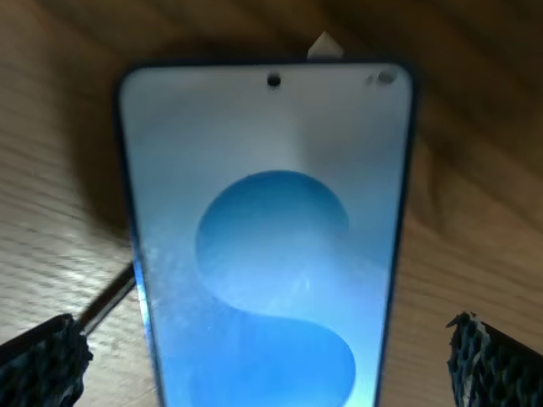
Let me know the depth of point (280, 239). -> ~3.9 inches
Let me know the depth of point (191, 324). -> ~4.1 inches
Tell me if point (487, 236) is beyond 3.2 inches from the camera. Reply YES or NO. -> YES
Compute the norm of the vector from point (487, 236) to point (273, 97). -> ~3.5 inches
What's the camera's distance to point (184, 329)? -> ~4.1 inches
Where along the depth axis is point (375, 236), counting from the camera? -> ~4.0 inches
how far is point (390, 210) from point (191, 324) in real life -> ~2.3 inches
